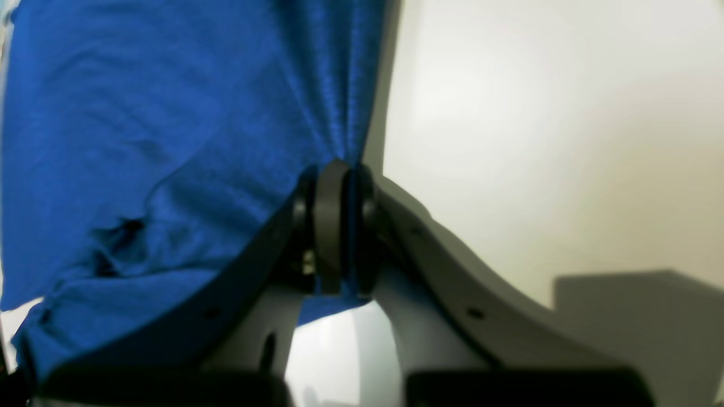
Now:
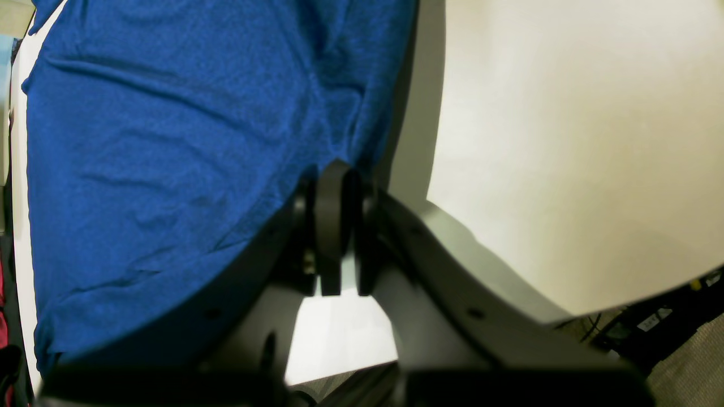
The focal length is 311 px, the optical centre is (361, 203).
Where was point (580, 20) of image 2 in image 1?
out of view
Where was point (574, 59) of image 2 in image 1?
out of view
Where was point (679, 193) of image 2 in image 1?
out of view
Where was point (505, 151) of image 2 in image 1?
[693, 211]
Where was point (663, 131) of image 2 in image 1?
out of view
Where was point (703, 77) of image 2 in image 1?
out of view
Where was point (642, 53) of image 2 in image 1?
out of view
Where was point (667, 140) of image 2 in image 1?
out of view
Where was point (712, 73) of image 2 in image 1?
out of view
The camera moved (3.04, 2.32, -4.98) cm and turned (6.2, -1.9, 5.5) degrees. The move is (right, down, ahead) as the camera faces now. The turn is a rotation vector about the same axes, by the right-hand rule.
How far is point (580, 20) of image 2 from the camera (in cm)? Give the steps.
Match in image 1: out of view, so can't triangulate
Estimated depth ≈ 11.4 cm
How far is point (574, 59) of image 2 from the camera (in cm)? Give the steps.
Match in image 1: out of view, so can't triangulate
Estimated depth ≈ 11.5 cm
